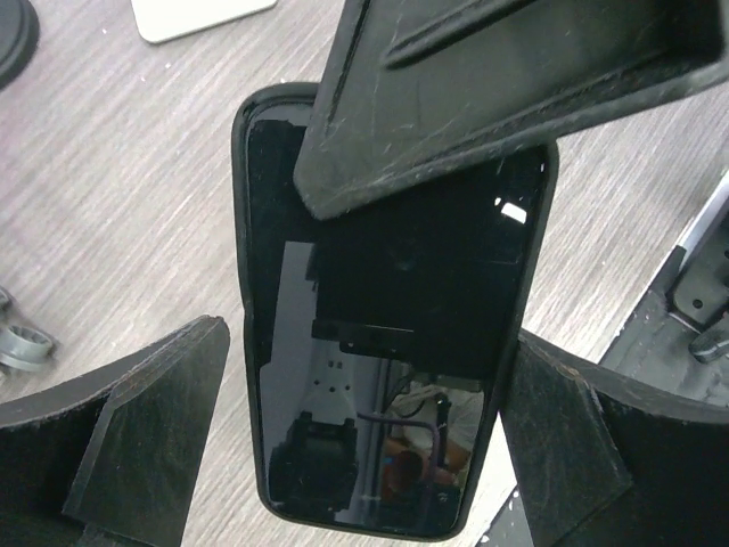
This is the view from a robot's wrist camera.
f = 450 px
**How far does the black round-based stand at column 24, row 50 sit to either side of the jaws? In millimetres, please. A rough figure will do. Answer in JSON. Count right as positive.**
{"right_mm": -253}

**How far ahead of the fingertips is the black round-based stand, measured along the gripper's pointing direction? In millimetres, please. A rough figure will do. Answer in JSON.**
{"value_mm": 267}

